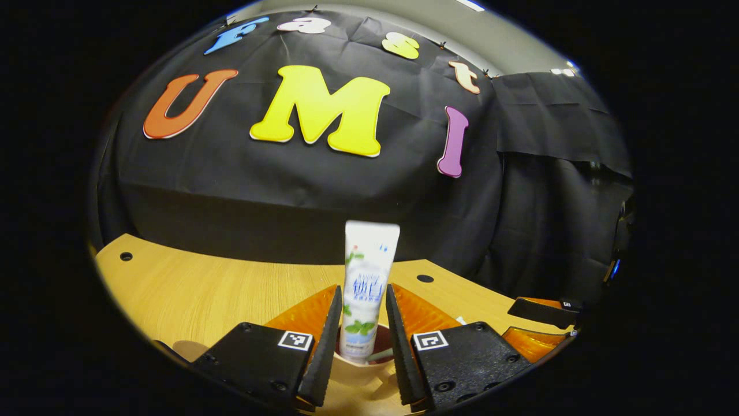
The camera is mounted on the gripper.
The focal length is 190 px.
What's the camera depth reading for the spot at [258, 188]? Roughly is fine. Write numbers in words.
thirty-eight centimetres

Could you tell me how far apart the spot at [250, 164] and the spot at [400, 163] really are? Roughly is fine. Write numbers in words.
forty-one centimetres

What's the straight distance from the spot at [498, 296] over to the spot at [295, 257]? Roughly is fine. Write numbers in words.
sixty-three centimetres

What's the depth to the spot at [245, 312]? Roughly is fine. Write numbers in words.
twenty-one centimetres

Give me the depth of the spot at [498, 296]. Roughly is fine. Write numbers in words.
forty-one centimetres

